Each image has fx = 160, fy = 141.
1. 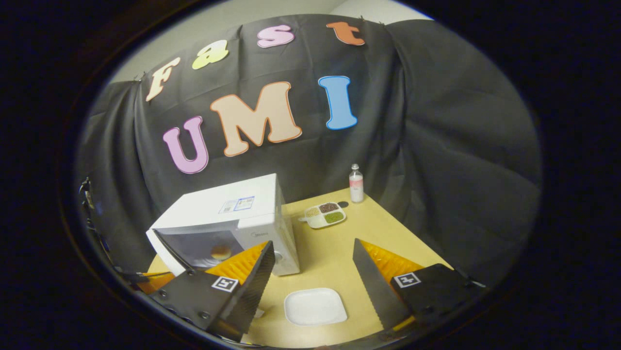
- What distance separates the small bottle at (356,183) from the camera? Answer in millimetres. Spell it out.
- Six hundred thirty-six millimetres.
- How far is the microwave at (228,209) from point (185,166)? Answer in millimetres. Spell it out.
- Five hundred thirty-two millimetres.
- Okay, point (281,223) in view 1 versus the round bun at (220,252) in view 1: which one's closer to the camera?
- Point (281,223) in view 1.
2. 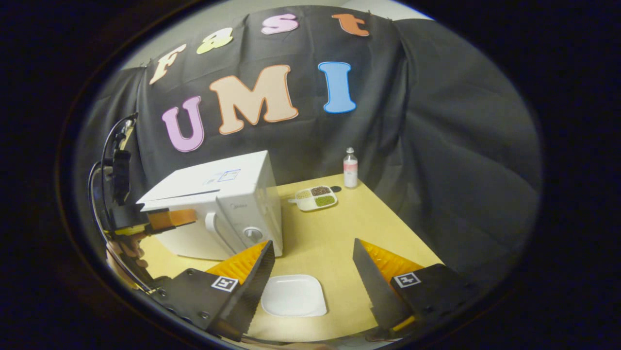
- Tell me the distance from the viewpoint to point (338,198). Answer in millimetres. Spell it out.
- Six hundred fifteen millimetres.
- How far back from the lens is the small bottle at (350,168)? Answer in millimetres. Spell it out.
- Six hundred nineteen millimetres.
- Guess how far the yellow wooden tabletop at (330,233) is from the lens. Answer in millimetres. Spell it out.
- Four hundred forty-three millimetres.
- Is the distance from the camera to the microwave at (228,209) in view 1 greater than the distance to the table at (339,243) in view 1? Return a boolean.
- False
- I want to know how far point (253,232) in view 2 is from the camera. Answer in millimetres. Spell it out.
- Two hundred ninety-nine millimetres.
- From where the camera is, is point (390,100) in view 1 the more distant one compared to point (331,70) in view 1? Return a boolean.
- True
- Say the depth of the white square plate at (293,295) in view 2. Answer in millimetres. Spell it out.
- Two hundred fifty-one millimetres.
